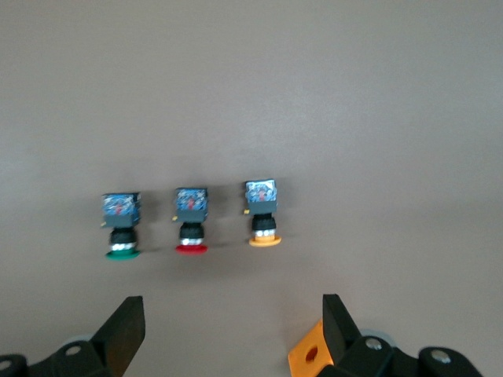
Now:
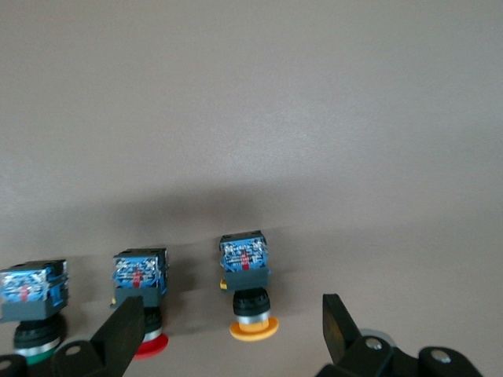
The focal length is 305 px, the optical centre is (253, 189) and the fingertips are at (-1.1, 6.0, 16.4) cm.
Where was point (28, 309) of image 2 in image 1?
[120, 220]
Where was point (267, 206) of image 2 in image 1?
[277, 162]
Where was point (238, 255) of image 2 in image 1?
[257, 191]
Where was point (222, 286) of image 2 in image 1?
[245, 211]
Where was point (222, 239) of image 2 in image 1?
[246, 181]
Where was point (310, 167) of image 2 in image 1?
[308, 138]
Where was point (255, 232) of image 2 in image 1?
[269, 179]
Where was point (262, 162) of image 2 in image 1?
[275, 132]
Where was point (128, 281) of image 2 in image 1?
[185, 205]
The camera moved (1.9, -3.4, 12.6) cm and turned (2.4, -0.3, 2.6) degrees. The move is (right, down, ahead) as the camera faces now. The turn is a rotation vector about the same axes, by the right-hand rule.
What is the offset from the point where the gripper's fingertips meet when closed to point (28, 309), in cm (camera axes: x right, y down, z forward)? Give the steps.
In image 1: (120, 220)
Lens distortion: small
Corrected for the turn = (120, 220) rotated by (-2.4, 0.3, -2.6) degrees = (123, 239)
Shift in x = 123 − 28 = 95 px
Pixels from centre = 123 − 253 = -130 px
Depth = (focal length × move right − pixels from centre × move ahead) ÷ shift = (305 × 1.9 − (-130) × 12.6) ÷ 95 = (579.5 − (-1638)) ÷ 95 = 2217.5 ÷ 95 = 23.3 cm
Right of the camera ≈ -17.4 cm
Down from the camera ≈ 9.3 cm
Offset = (right, down, depth) − fingertips = (-17.4, 9.3, 23.3) − (-1.1, 6.0, 16.4) = (-16.3, 3.3, 6.9) cm
Would closing now pinch that exact spot? no
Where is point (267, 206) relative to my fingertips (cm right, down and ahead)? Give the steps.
In image 1: (277, 162)
Lens distortion: small
Corrected for the turn = (277, 162) rotated by (-2.4, 0.3, -2.6) degrees = (278, 174)
Shift in y = 174 − 206 = -32 px
Pixels from centre = 174 − 189 = -15 px
Depth = (focal length × move down − pixels from centre × move ahead) ÷ shift = (305 × (-3.4) − (-15) × 12.6) ÷ (-32) = (-1037 − (-189)) ÷ (-32) = -848 ÷ (-32) = 26.5 cm
Right of the camera = (x − centre x) × depth ÷ focal length = (267 − 253) × 26.5 ÷ 305 = 1.2 cm
Down from the camera = (y − centre y) × depth ÷ focal length = (206 − 189) × 26.5 ÷ 305 = 1.5 cm
Offset = (right, down, depth) − fingertips = (1.2, 1.5, 26.5) − (-1.1, 6.0, 16.4) = (2.3, -4.5, 10.1) cm
Would closing now pinch that exact spot? no
